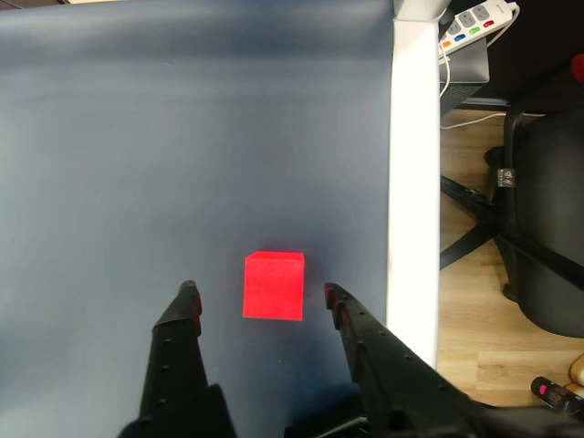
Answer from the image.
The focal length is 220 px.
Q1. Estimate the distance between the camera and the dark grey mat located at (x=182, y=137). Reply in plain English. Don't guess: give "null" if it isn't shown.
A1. 19.9 cm from the camera.

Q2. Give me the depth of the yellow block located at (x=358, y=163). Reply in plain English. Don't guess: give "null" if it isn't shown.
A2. null

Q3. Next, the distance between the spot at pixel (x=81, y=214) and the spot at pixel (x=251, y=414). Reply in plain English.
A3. Approximately 23.0 cm.

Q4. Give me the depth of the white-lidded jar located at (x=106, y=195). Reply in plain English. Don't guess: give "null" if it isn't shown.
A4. null

